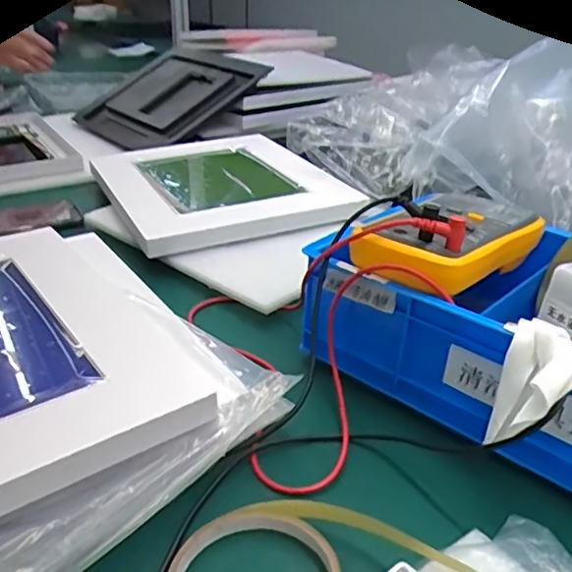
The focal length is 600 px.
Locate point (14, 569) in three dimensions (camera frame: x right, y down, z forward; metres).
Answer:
(-0.124, 0.130, 0.272)

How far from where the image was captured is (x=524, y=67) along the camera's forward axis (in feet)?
1.829

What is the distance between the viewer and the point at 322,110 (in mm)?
885

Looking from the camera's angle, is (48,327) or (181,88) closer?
(48,327)

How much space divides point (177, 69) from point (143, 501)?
2.897 ft

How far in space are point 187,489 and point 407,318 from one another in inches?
6.71

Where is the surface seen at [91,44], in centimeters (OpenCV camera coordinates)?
(-82.7, -102.9, 253.7)

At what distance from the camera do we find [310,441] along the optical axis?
0.393 metres

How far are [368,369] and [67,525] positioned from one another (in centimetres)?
21.6

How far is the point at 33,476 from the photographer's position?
0.960ft

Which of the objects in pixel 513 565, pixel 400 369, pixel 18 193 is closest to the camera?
pixel 513 565

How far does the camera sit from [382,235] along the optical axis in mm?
398

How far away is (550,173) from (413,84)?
15.60 inches

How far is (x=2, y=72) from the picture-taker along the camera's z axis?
1.357m

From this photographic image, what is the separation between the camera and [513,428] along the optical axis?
31.2cm

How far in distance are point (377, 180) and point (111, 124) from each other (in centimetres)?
56.6

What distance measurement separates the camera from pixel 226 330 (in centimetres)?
50.8

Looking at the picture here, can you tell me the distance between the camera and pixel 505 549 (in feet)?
0.984

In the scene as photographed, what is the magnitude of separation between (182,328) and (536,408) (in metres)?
0.250

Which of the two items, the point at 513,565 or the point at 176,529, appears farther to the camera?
the point at 176,529

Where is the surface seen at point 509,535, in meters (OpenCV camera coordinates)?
(0.116, 0.129, 0.308)

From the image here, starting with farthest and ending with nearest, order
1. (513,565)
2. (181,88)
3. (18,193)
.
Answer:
1. (181,88)
2. (18,193)
3. (513,565)

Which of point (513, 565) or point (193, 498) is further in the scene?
point (193, 498)
